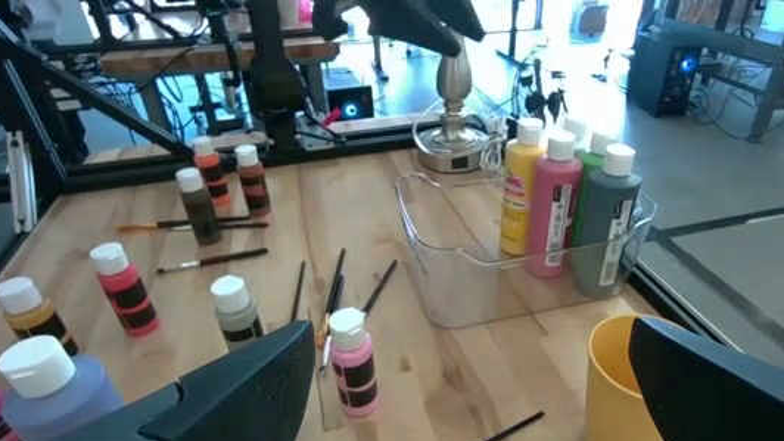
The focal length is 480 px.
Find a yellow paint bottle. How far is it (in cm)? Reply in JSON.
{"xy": [525, 149], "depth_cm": 52.3}
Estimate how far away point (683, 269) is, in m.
1.96
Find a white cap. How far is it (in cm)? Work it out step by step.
Position in the image: (34, 363)
Opposite edges: (19, 341), (52, 392)
Size in the image = √((52 - 19)² + (392 - 341)²) = 61 px
Real size ≈ 3.3 cm
Distance from the camera = focal length · real size / size in the image = 480 · 3.3 / 61 = 26.0 cm
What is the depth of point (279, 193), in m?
0.75
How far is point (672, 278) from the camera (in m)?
1.91
